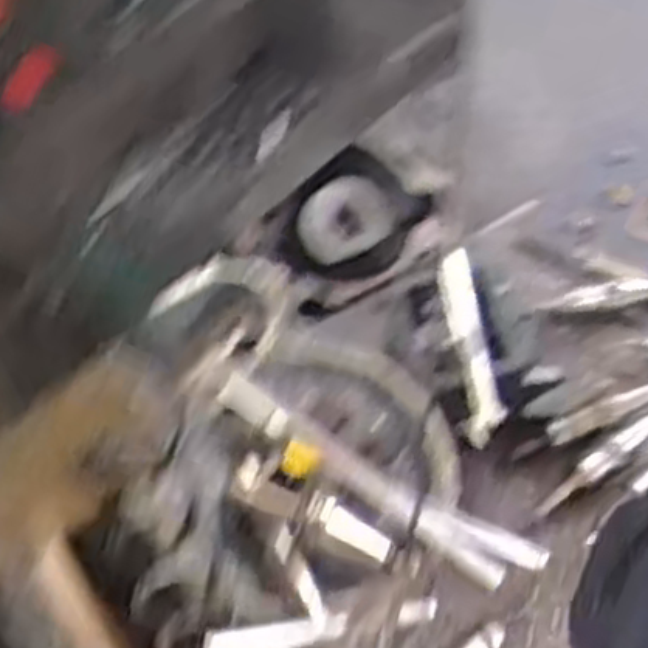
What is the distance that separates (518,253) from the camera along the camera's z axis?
5.070 feet

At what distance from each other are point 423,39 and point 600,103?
1.289 meters

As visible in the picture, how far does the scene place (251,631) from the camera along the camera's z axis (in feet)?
3.339

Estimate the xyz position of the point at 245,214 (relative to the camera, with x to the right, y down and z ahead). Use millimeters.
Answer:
(-54, -78, 836)

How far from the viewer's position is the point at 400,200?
1.643 meters

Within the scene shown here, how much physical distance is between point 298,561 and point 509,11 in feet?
3.945

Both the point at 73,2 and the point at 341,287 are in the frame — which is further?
the point at 341,287

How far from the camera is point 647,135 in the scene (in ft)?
6.738

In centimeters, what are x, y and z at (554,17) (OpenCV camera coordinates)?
(40.6, -53.7, 196.6)

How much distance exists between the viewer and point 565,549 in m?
1.387

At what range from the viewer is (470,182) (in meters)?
2.015

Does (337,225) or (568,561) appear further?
(337,225)

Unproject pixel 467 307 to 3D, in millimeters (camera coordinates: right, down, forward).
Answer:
(176, -20, 1363)

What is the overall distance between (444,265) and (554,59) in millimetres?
759

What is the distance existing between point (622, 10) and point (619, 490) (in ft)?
3.174

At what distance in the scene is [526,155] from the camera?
2.040 meters

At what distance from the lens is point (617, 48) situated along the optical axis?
200.8 centimetres

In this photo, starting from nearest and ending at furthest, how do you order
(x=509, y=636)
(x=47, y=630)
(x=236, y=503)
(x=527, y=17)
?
(x=47, y=630) → (x=236, y=503) → (x=509, y=636) → (x=527, y=17)

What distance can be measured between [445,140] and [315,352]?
0.871 metres

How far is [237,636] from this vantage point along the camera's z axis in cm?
100.9

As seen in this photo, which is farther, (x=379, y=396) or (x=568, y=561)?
(x=568, y=561)

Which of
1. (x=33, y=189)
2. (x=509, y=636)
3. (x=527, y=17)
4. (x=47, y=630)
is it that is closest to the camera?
(x=33, y=189)

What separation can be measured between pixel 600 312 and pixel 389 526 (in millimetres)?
590
